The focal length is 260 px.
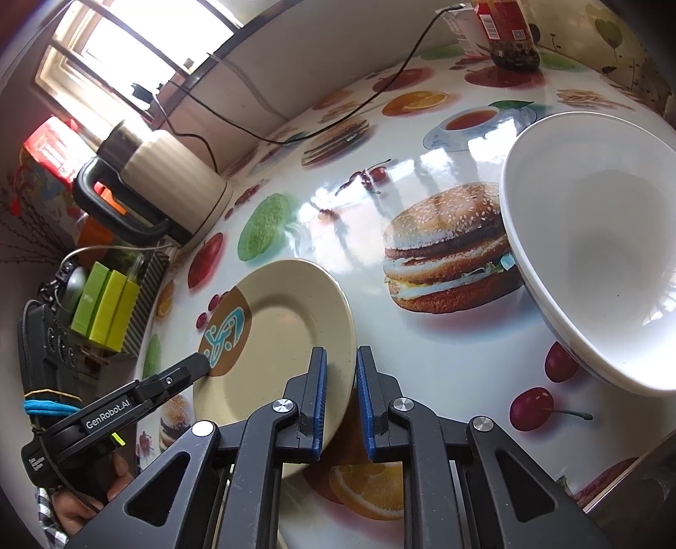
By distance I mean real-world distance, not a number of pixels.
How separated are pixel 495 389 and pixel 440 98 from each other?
0.902 ft

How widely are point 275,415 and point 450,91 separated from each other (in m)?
0.32

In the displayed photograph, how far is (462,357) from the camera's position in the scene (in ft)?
0.35

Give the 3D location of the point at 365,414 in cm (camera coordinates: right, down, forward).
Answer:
(0.9, 4.1, 7.7)

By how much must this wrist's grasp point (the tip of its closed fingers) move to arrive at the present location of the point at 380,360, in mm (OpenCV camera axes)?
(21, 1, 0)

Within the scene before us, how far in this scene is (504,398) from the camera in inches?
3.46

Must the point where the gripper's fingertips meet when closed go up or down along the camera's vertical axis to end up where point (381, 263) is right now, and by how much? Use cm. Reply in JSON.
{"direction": "up", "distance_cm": 5.1}

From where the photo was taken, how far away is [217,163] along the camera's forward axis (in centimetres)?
49.2

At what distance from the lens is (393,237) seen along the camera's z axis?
16.1cm

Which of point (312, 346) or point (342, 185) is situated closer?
point (312, 346)

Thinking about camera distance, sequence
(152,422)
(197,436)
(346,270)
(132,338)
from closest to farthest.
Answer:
(197,436)
(346,270)
(152,422)
(132,338)

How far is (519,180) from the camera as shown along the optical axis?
0.07 meters

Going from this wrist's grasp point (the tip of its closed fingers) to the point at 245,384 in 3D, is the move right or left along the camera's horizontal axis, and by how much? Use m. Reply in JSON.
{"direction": "left", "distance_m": 0.066}

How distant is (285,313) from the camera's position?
17.1cm

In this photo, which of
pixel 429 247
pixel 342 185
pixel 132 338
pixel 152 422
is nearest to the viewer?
pixel 429 247

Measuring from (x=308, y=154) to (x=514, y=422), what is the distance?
1.067 feet

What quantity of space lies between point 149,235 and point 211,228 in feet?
0.33

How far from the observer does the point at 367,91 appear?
1.027 ft

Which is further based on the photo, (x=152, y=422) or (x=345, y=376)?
(x=152, y=422)

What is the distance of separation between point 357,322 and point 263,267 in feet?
0.27

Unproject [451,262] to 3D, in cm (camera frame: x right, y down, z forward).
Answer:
(6.1, -1.3, 13.1)

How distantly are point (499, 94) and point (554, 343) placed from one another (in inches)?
9.32

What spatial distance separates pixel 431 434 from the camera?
2.46 inches

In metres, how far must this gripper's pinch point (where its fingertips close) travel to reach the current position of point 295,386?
0.04

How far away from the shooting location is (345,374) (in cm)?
11.6

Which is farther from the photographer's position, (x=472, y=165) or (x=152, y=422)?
(x=152, y=422)

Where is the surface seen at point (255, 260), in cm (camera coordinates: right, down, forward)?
(-7.8, -2.6, 23.8)
